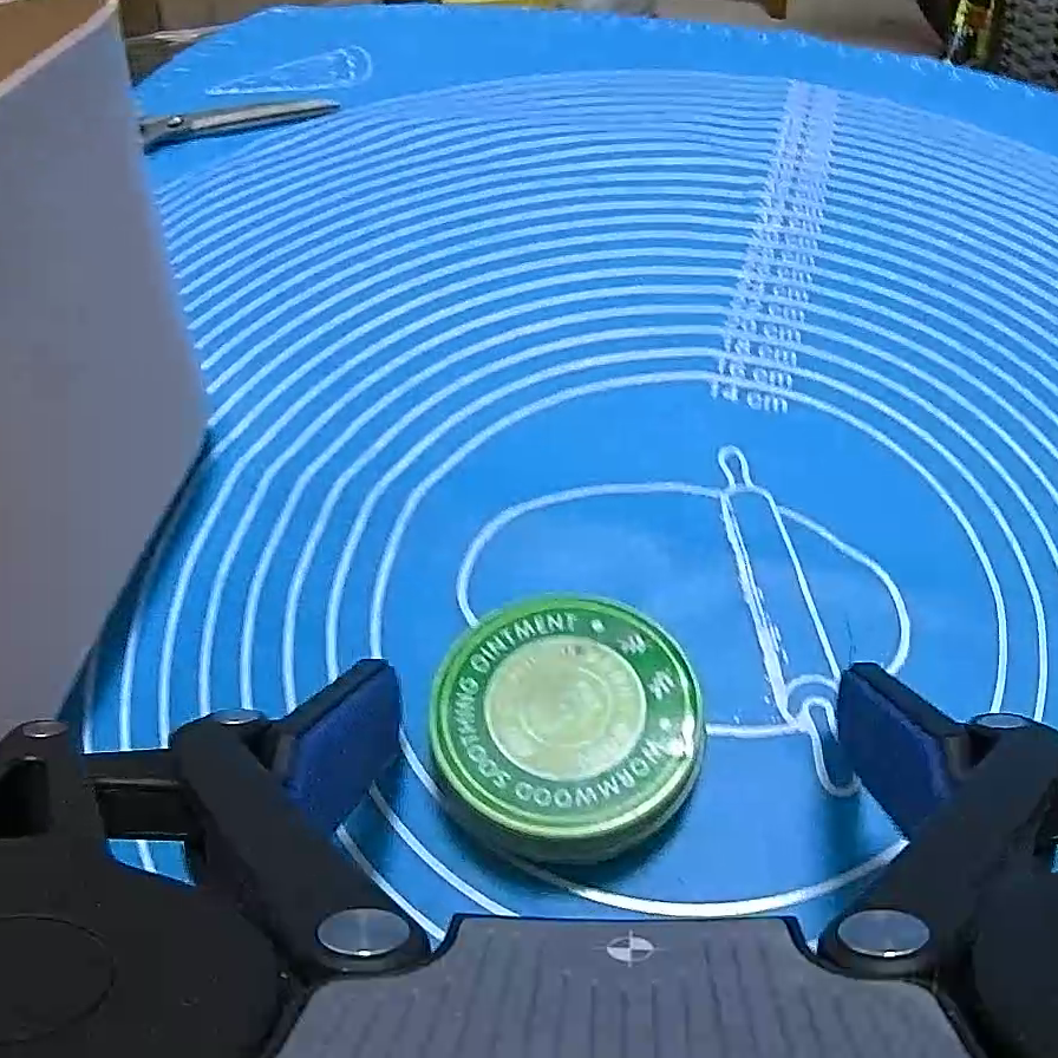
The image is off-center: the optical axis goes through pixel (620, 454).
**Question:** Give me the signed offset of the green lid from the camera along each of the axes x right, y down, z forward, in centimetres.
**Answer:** (-1.1, 4.0, 14.6)

